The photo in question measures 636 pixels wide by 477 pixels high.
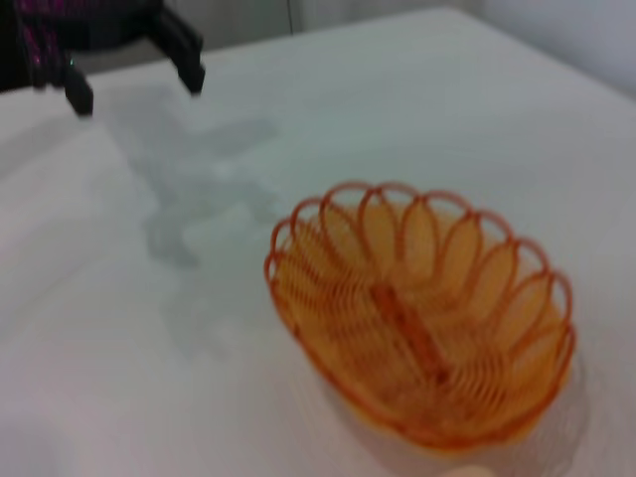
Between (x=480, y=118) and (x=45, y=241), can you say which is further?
(x=480, y=118)

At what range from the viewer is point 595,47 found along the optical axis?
2.111 feet

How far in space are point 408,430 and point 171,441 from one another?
128mm

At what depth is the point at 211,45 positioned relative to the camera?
162.7 centimetres

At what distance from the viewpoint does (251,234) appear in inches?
17.53

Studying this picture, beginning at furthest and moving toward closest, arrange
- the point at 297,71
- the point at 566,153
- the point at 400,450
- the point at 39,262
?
1. the point at 297,71
2. the point at 566,153
3. the point at 39,262
4. the point at 400,450

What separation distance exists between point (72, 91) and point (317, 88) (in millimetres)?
352

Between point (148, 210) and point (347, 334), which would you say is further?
point (148, 210)

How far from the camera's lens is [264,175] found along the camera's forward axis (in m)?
0.511

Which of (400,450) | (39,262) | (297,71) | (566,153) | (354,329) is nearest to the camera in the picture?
(400,450)

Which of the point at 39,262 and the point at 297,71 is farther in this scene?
the point at 297,71

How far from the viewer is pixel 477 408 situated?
0.946ft

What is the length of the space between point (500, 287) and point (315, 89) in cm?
37.1

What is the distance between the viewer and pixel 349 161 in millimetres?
521

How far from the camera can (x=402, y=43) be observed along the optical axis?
0.742 m

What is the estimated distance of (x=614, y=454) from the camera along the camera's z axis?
0.286 meters

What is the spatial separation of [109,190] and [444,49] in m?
0.428

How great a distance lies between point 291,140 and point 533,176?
214mm

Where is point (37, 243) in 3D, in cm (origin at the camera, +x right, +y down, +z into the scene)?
(-21.3, 0.3, 45.0)

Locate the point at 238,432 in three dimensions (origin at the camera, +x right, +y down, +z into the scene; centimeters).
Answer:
(-4.4, 9.8, 30.7)

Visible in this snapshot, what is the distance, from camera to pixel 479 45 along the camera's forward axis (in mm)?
721

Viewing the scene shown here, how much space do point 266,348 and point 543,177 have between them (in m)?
0.271

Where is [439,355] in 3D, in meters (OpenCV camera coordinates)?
(0.062, 0.062, 0.324)
